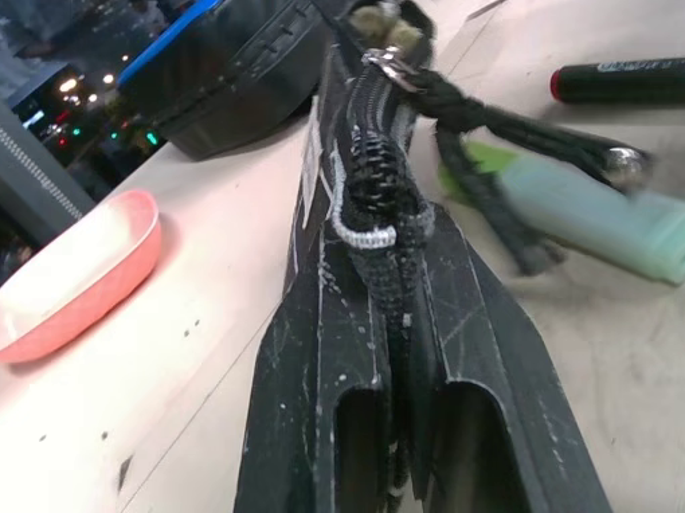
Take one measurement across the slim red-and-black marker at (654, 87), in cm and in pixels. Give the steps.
Physical size ≈ 1.9 cm
Edge pixels: (654, 59), (655, 105)
Size in pixels = √((655 − 654)² + (105 − 59)²) = 46 px
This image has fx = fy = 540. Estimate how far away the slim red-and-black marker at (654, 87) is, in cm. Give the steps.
Distance from the camera = focal length × physical size / size in pixels = 540 × 1.9 / 46 = 22.3 cm
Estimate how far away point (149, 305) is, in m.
0.333
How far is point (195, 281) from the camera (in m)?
0.327
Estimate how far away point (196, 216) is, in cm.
41.1
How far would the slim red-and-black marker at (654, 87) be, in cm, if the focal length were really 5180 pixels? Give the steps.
Distance from the camera = focal length × physical size / size in pixels = 5180 × 1.9 / 46 = 214.0 cm
